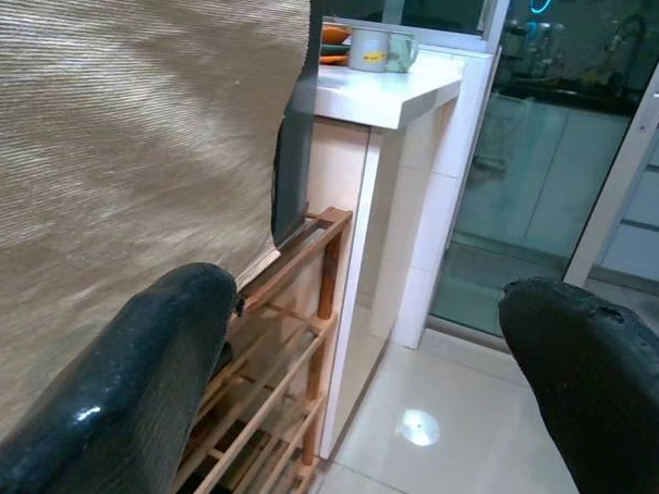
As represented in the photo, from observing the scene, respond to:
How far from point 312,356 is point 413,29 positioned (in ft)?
2.436

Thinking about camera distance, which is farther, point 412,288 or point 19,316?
point 412,288

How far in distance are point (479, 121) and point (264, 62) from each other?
2.688 feet

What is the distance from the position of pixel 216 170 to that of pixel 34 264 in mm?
132

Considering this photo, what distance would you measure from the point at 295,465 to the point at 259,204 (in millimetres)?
634

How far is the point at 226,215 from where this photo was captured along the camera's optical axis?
12.93 inches

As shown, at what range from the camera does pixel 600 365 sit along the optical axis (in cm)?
6.9

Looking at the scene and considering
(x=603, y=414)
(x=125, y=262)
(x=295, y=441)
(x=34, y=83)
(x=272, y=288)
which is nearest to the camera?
(x=603, y=414)

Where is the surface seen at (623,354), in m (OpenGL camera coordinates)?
(0.044, -0.016, -0.065)

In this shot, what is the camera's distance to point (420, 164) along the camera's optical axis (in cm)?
89.0

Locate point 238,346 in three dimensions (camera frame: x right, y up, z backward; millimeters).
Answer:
(-104, -113, -499)

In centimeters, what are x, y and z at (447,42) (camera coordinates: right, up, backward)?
(25.8, 44.9, -95.1)

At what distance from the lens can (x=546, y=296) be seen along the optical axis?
85 millimetres

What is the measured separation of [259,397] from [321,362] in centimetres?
18.2

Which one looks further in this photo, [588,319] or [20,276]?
[20,276]

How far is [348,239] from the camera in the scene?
647mm

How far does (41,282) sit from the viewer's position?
0.655ft

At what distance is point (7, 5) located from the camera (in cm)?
15.7

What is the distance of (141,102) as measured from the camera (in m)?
0.221

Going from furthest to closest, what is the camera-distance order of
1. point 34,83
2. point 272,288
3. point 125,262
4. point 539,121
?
point 539,121 → point 272,288 → point 125,262 → point 34,83

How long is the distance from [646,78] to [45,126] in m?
1.187

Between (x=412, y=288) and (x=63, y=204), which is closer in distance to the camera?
(x=63, y=204)

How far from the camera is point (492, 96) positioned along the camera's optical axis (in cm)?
108.5
